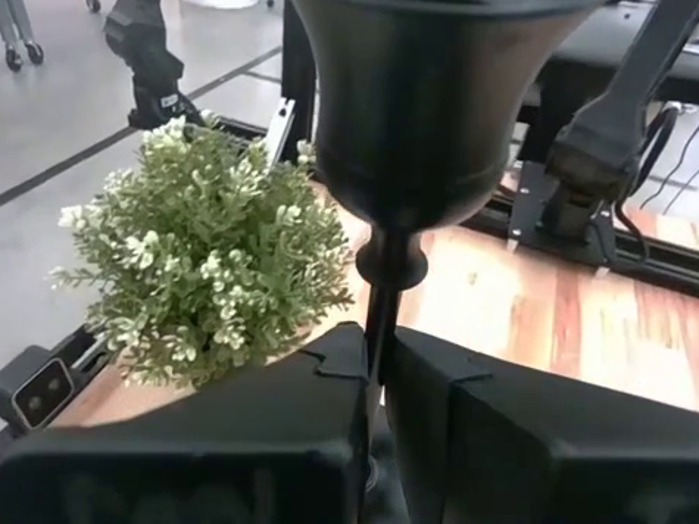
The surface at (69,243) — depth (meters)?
About 1.72 metres.
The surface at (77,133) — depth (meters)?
About 2.33 metres.
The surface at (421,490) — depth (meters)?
About 0.07 metres.
